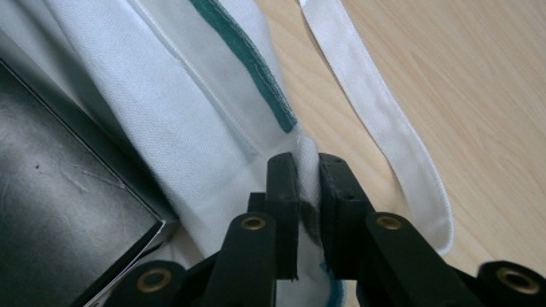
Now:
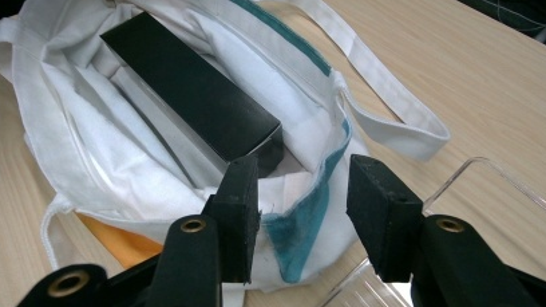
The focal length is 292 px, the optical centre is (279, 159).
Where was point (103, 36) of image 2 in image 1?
out of view
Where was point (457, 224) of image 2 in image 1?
on the gripper
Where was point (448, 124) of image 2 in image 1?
[440, 145]
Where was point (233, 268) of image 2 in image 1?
on the gripper
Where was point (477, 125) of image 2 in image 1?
[472, 148]
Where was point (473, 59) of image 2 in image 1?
[481, 33]
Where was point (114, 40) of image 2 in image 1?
out of view
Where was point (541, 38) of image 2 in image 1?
out of view
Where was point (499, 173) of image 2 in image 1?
[487, 226]
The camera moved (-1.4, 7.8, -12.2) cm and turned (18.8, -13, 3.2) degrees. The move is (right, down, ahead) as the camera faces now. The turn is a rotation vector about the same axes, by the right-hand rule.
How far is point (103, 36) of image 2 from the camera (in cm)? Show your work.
Same point in image 1: out of view, so can't triangulate
Depth ≈ 25.9 cm
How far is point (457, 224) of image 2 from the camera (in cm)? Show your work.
Same point in image 1: it moves with the camera, so can't triangulate
Depth ≈ 6.9 cm
